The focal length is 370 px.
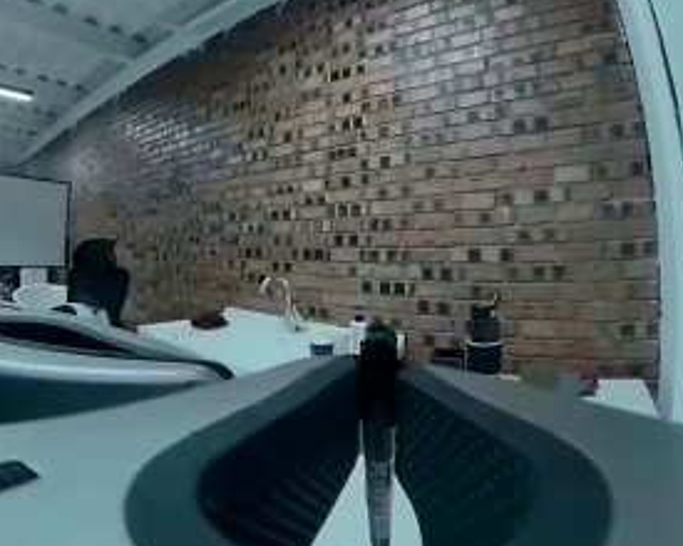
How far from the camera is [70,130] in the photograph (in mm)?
3725

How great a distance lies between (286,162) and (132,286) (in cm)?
168.0

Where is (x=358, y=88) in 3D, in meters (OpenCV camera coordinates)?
(0.060, -0.762, 1.427)

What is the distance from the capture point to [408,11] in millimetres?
1263

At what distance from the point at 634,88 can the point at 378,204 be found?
986 millimetres

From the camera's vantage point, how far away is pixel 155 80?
8.153ft

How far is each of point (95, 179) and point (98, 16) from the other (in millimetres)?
1427

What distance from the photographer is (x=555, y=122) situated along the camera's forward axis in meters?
1.005

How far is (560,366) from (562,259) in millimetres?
337

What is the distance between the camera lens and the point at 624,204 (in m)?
0.916

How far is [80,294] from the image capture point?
70.10 inches

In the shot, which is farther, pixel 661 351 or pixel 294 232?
pixel 294 232

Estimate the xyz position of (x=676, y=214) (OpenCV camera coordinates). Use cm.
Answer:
(64.6, -7.9, 55.9)

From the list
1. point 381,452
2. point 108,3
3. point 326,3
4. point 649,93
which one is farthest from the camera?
point 108,3

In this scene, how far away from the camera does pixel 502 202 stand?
113.6 cm

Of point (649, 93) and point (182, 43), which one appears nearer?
point (649, 93)

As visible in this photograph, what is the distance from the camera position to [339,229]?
1.528 metres

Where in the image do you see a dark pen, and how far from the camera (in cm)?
(378, 445), 12.5 cm
